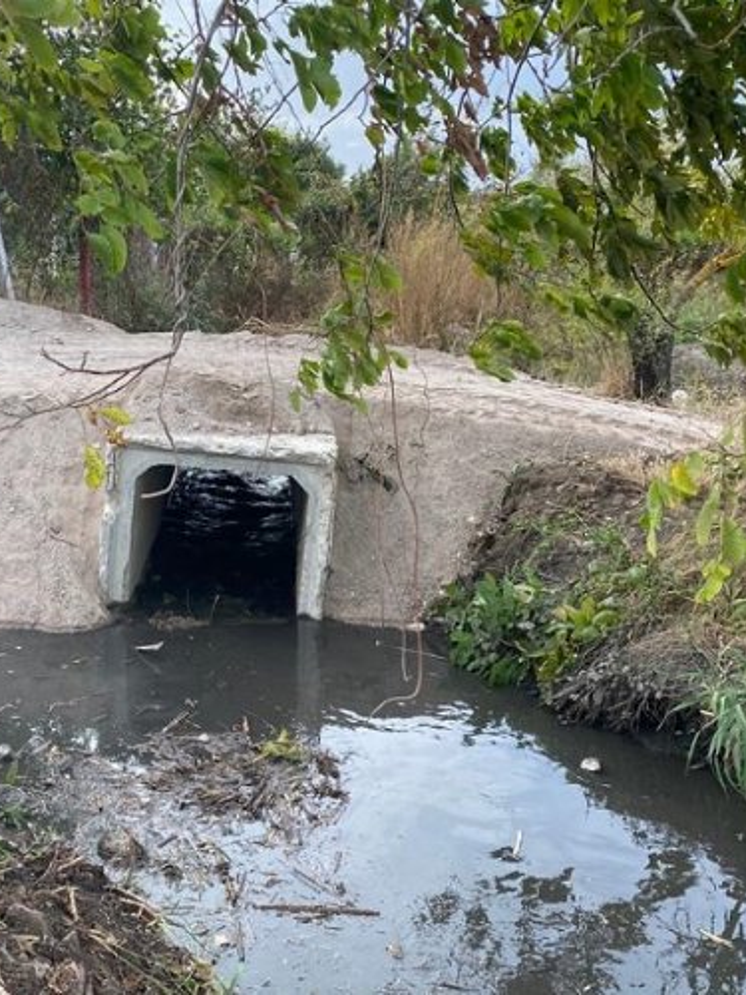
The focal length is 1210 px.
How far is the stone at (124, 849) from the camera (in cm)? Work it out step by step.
Edge pixels: (96, 849), (146, 849)
Actual size ≈ 18.4 cm
Size in the image = 146 - 96 = 50 px
Depth = focal length × actual size / size in the image = 1210 × 18.4 / 50 = 445.3 cm
